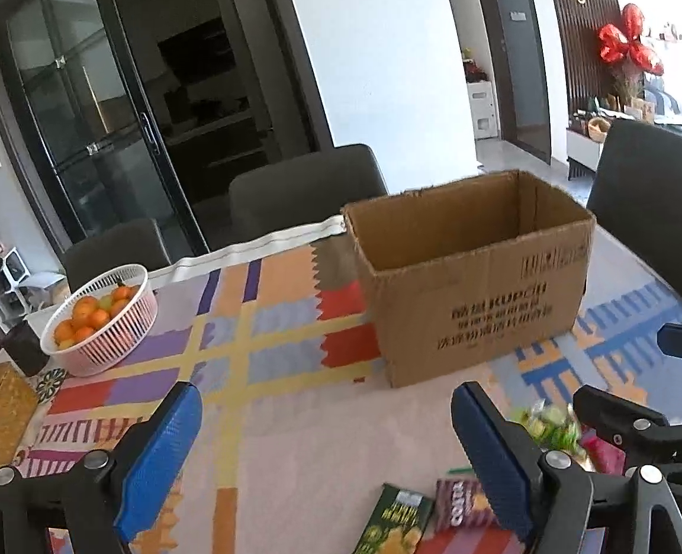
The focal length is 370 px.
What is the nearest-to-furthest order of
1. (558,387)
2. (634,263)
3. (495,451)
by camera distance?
(495,451), (558,387), (634,263)

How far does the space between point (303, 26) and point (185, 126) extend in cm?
258.6

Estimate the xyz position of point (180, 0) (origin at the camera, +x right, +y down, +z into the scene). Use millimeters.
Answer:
(-1453, -2606, 2413)

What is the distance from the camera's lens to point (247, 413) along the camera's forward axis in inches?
15.14

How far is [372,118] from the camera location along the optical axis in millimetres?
1350

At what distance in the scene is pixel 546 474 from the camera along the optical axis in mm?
65

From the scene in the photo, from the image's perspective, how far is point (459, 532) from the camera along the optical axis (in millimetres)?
229

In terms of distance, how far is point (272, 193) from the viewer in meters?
0.836

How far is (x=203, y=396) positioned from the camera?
0.420 m

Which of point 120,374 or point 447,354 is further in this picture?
point 120,374

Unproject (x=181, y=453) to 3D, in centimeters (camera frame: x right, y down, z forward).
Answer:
(-4.6, 5.1, 9.0)

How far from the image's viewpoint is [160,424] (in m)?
0.084

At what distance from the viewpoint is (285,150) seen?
63.60 inches

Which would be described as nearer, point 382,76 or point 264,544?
point 264,544

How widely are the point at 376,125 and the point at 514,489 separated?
4.793 ft

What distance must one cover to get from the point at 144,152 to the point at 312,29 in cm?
92.4

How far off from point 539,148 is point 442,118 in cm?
212.2

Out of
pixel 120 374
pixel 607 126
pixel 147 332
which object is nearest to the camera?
pixel 120 374

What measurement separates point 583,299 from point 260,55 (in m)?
1.508

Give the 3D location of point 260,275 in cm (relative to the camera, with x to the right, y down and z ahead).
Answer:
(-14.1, -0.3, 63.2)

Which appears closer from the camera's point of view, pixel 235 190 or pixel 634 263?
pixel 634 263

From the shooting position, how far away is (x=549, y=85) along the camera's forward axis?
212.4 centimetres

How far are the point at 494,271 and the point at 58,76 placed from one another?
1947mm
